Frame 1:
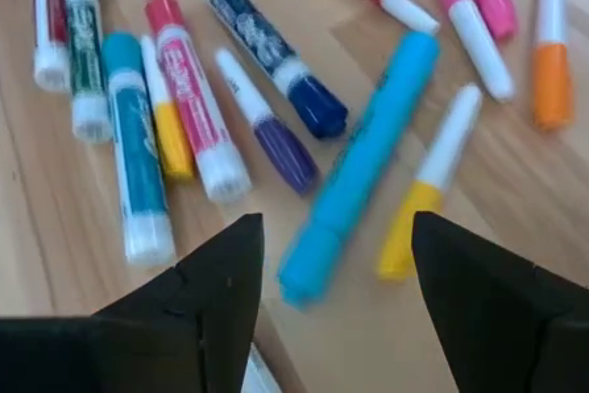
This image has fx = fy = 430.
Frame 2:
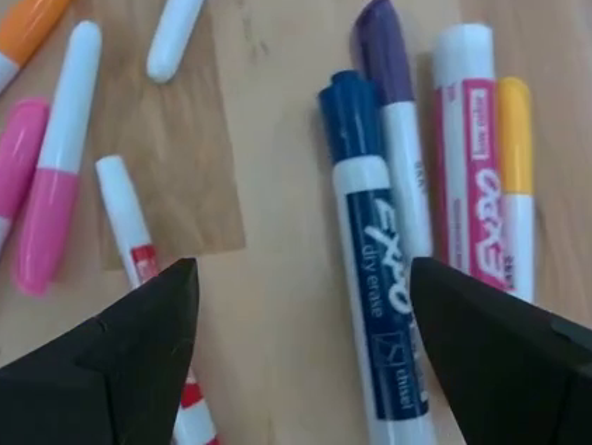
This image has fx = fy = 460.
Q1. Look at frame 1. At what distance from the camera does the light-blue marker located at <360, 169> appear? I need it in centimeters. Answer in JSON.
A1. {"result_cm": 16.0}

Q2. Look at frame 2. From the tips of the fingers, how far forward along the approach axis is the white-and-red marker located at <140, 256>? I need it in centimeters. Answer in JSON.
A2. {"result_cm": 2.6}

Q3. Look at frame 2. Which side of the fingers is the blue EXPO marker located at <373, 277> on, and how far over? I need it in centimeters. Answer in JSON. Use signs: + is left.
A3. {"left_cm": -2.2}

